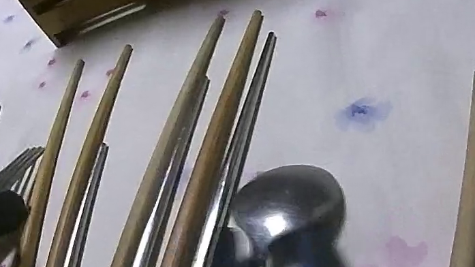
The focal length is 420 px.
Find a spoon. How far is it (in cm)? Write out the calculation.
Pixel: (292, 203)
Endpoints: (230, 214), (345, 200)
Size in the image = √((345 − 230)² + (214 − 200)²) = 116 px
True size ≈ 3.7 cm
Depth = focal length × true size / size in the image = 420 × 3.7 / 116 = 13.4 cm
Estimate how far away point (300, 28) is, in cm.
18.8
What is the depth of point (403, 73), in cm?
15.6
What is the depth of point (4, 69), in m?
0.256
